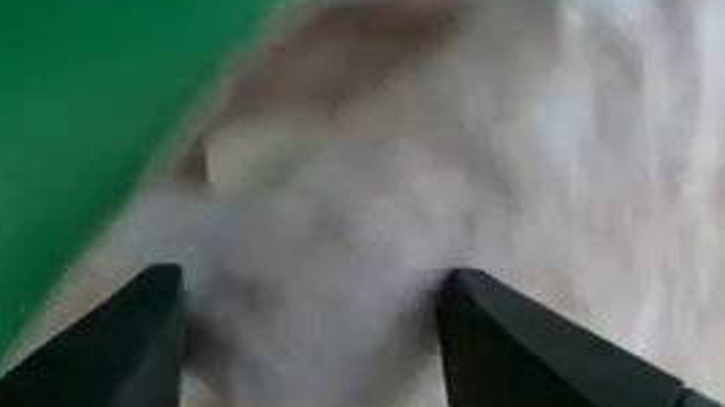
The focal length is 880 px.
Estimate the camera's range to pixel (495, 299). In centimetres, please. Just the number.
9.8

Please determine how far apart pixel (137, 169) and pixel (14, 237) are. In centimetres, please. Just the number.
2.8

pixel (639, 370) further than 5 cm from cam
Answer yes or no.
yes

